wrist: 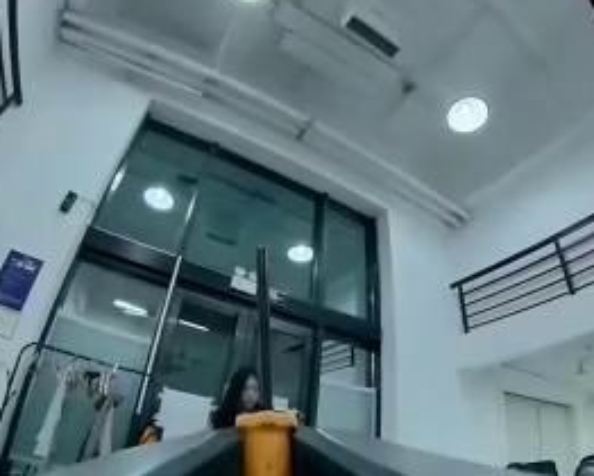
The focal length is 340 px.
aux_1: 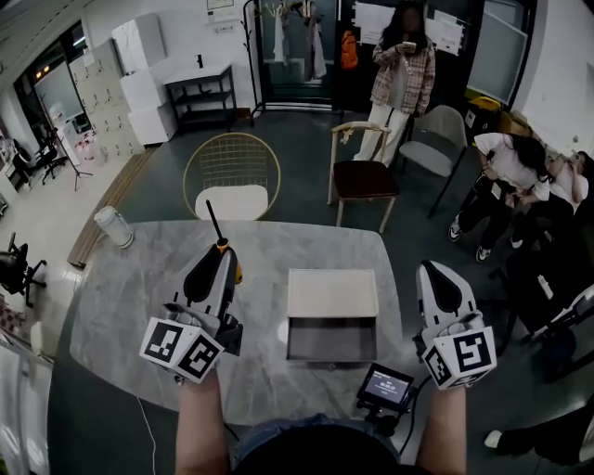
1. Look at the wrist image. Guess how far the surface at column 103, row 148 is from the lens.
2.94 m.
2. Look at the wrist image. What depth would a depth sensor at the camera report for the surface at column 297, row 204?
4.48 m.
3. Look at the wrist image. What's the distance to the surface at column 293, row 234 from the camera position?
4.19 m.
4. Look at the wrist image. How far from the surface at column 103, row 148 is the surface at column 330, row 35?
2.67 m.
